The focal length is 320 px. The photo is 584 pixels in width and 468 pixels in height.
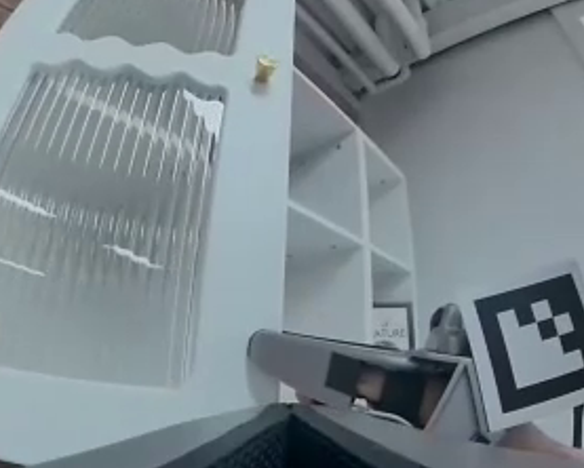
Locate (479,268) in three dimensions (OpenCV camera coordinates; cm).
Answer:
(68.0, 12.2, 105.7)

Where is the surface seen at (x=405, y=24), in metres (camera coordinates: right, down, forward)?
(0.432, -0.798, 1.056)

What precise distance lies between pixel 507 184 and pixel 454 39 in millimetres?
767

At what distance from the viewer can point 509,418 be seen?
10.2 centimetres

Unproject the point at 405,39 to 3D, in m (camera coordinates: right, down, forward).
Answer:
(0.453, -0.777, 1.124)

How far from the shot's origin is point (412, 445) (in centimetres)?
7.5

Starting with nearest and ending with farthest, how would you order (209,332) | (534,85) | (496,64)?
1. (209,332)
2. (534,85)
3. (496,64)

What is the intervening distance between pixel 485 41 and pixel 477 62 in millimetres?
134

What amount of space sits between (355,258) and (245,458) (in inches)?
24.78

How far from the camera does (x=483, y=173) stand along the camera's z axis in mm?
1129

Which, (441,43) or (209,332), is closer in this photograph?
(209,332)

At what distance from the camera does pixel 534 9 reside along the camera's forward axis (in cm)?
106.4

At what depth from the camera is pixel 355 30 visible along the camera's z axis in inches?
43.28

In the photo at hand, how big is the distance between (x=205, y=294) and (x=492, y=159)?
1290 mm

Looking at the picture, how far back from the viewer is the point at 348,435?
0.269ft

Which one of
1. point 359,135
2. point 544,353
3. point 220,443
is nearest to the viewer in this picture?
point 220,443

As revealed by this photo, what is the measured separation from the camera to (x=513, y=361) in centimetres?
11.0

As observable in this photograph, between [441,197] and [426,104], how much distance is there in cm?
48.0

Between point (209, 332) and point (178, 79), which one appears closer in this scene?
point (209, 332)

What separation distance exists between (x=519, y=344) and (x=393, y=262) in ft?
2.312

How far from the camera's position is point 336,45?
3.905 ft

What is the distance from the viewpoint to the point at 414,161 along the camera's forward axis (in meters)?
1.346

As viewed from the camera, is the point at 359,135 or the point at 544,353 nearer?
the point at 544,353
